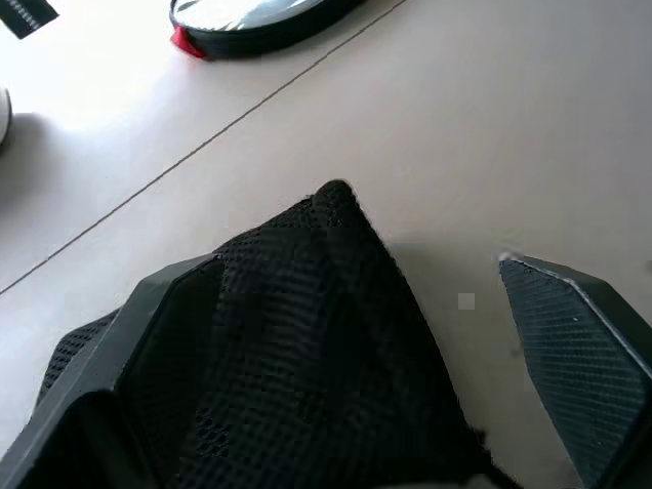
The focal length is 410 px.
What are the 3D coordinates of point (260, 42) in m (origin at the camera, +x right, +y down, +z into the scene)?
(-0.045, -0.140, 0.282)

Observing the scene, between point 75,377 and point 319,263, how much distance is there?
0.213 ft

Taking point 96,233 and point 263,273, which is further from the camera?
point 96,233

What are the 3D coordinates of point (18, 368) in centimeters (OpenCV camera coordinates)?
(-13.8, 5.6, 18.4)

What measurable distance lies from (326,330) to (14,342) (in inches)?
6.93

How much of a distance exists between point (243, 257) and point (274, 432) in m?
0.05

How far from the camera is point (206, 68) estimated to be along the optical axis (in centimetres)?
31.5

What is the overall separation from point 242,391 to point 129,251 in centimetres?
13.7

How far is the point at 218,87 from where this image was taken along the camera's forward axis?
29.3 centimetres

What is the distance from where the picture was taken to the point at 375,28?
276mm

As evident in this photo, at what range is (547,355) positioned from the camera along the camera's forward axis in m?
0.08

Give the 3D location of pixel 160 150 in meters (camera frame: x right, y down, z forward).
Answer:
(-0.107, -0.061, 0.266)

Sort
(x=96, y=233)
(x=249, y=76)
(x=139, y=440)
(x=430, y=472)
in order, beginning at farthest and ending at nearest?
(x=249, y=76), (x=96, y=233), (x=430, y=472), (x=139, y=440)

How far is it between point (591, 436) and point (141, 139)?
29.1 cm

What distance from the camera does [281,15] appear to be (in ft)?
0.90

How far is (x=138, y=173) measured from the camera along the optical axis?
0.26m

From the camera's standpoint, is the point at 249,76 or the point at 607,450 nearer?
the point at 607,450

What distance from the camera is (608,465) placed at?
0.06 metres

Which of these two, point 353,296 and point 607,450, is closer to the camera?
point 607,450

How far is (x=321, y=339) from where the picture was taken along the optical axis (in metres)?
0.10

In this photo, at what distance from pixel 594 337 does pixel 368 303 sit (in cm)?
5.0

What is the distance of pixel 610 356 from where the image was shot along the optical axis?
6.3 cm

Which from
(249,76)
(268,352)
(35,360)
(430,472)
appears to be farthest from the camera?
(249,76)
